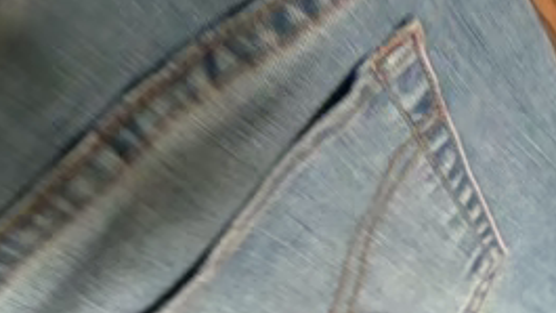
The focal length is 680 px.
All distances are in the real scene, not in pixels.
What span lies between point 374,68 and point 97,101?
0.246ft

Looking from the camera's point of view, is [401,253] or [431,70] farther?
[401,253]

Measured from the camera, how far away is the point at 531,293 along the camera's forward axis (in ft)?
0.894

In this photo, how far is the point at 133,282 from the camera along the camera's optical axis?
0.184 m

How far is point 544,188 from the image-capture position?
0.246m

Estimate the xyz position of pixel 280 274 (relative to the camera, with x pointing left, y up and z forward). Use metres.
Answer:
(-0.001, -0.035, 0.206)

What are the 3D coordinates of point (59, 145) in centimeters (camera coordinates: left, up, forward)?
(4.9, 0.2, 15.9)

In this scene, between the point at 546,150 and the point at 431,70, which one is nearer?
the point at 431,70

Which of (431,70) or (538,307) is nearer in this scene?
(431,70)

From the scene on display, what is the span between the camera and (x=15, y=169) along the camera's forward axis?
157 mm

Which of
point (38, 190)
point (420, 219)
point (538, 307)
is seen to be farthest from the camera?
point (538, 307)

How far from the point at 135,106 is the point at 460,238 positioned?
0.422 ft

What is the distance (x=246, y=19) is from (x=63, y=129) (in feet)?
0.162

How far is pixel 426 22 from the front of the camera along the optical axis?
0.189m

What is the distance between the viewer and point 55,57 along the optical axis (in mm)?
150

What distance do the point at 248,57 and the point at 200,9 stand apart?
1.8 cm

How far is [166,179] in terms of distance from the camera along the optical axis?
175 millimetres

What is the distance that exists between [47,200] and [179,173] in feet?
0.106

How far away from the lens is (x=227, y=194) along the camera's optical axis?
0.185m

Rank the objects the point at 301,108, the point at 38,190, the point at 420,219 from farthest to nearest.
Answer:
the point at 420,219
the point at 301,108
the point at 38,190

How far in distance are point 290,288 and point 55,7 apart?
109mm

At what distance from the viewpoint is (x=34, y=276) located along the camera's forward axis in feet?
0.561

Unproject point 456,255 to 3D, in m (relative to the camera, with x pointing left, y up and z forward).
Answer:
(-0.064, -0.035, 0.239)
